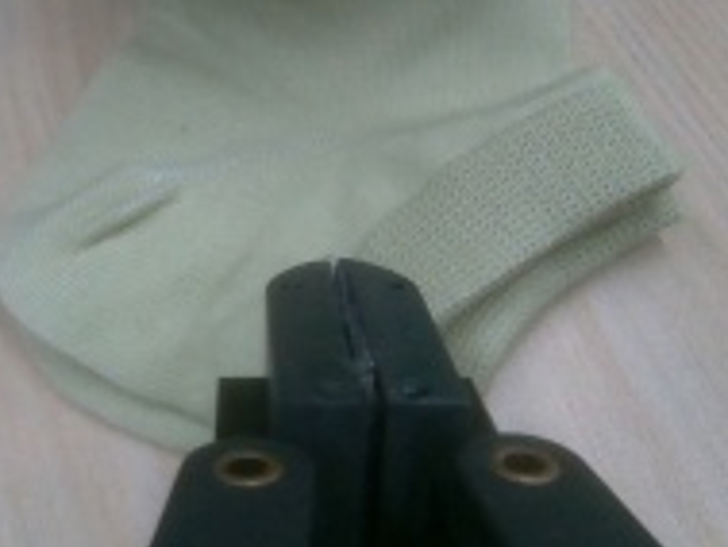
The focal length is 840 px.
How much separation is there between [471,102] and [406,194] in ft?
0.07

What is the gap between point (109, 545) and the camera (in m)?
0.11

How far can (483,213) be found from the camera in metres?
0.13

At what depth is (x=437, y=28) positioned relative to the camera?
15.5cm

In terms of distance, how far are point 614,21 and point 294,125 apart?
0.204ft

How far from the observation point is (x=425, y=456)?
0.220 ft

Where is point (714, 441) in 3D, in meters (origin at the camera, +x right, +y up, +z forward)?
(0.048, -0.023, 0.123)

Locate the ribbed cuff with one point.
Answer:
(537,186)

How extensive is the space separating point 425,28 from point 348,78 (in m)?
0.02

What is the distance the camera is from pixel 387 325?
8.2 centimetres

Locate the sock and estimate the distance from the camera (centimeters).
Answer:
[310,125], 14.3 centimeters

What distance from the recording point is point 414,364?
7.4 cm

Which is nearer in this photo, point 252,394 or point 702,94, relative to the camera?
point 252,394

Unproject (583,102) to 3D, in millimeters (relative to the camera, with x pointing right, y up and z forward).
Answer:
(34, 27, 139)

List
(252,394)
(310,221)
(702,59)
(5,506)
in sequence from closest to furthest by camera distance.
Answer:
(252,394), (5,506), (310,221), (702,59)

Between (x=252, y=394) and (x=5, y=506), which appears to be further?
(x=5, y=506)

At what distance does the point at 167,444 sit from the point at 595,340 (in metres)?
0.06

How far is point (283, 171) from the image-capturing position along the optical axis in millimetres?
139

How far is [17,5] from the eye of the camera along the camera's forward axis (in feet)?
0.50
